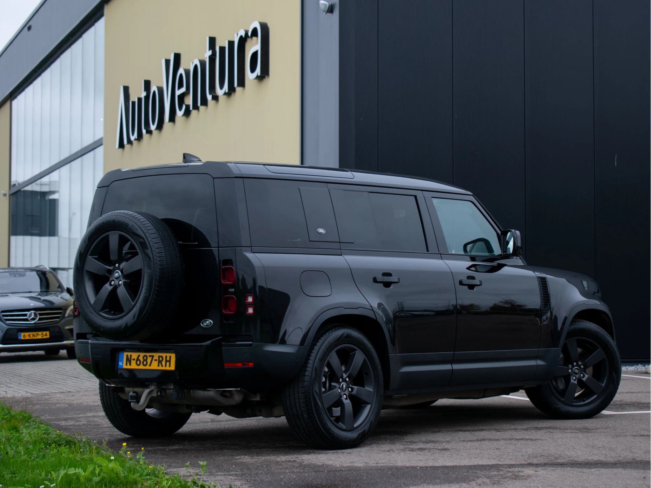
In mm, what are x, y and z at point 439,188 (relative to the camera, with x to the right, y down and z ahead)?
(951, -467, 7110)

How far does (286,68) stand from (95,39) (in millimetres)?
14853

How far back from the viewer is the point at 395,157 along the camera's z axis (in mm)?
12180

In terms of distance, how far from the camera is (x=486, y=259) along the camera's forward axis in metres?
7.13

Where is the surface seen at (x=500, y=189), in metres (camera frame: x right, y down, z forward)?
(2.60, -0.82, 12.65)

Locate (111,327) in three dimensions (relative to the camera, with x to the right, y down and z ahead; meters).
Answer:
(-1.39, 0.54, 5.51)

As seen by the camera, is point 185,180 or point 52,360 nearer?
point 185,180

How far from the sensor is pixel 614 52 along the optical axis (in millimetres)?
13173

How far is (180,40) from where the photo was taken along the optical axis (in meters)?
18.7

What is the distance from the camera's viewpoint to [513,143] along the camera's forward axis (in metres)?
12.8

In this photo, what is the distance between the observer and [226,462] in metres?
5.37

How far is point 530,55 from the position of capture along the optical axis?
42.4 feet

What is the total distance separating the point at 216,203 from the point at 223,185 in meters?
0.13

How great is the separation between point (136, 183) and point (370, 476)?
8.81ft

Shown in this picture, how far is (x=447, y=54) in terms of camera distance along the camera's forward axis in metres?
12.6

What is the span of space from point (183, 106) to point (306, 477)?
46.4 ft

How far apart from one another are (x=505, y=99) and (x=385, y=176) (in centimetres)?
668

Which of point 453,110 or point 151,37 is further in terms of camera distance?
point 151,37

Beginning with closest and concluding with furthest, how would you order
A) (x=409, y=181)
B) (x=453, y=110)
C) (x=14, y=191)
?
(x=409, y=181)
(x=453, y=110)
(x=14, y=191)

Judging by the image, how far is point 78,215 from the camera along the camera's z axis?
27920mm

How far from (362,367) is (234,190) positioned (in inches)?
59.7

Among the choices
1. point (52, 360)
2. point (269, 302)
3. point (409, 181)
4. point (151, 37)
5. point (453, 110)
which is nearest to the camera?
point (269, 302)

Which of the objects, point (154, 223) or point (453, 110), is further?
point (453, 110)
